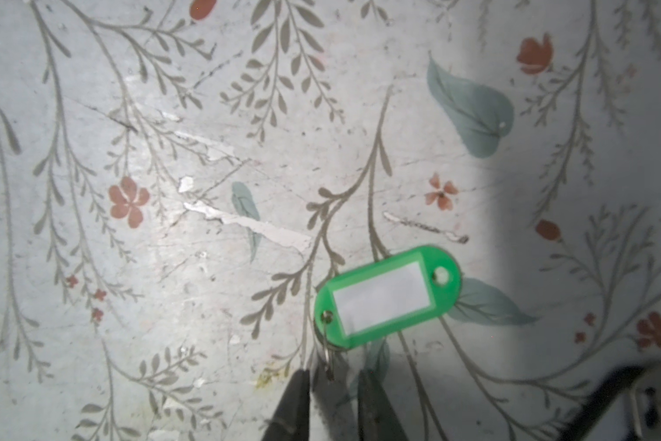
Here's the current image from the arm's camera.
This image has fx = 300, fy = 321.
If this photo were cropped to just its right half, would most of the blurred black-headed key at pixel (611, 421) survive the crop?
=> yes
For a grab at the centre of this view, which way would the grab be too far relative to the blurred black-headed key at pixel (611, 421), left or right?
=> left
